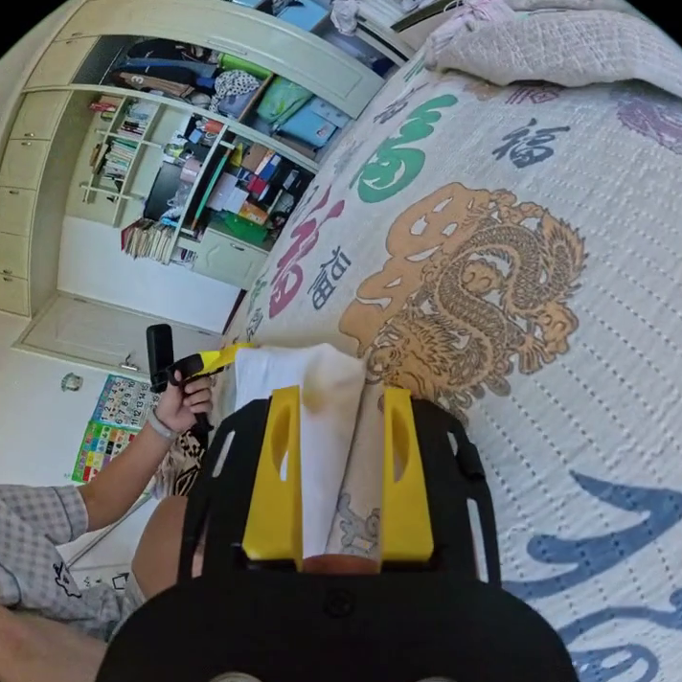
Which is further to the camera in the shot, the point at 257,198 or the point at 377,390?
the point at 257,198

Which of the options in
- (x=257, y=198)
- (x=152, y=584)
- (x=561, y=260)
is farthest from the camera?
(x=257, y=198)

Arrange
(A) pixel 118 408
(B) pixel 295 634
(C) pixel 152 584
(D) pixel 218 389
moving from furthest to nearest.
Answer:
1. (A) pixel 118 408
2. (D) pixel 218 389
3. (C) pixel 152 584
4. (B) pixel 295 634

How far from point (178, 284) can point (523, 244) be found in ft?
9.780

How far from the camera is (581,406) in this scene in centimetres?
8.1

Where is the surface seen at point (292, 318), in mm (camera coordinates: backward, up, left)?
(-348, 30, 62)

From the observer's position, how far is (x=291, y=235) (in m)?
0.514

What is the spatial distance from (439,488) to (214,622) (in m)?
0.067

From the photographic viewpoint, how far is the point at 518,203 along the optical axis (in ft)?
0.459

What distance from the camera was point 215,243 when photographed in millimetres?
1919

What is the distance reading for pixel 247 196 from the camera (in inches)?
79.36

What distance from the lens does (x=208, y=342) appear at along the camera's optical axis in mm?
2860

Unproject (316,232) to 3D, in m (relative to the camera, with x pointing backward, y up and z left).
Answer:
(-0.389, 0.161, 0.036)

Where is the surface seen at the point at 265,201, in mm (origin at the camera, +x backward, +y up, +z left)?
(-2122, 1193, 621)

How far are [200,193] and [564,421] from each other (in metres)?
2.298

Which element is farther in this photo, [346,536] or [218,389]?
[218,389]

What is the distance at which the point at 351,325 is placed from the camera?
238mm

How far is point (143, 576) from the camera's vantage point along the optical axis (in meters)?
0.303

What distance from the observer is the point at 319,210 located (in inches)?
16.79

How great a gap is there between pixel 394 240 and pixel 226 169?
7.209 ft

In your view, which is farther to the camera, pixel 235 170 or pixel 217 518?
pixel 235 170

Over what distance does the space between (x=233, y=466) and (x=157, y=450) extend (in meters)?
0.490

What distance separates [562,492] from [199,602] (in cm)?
12.5
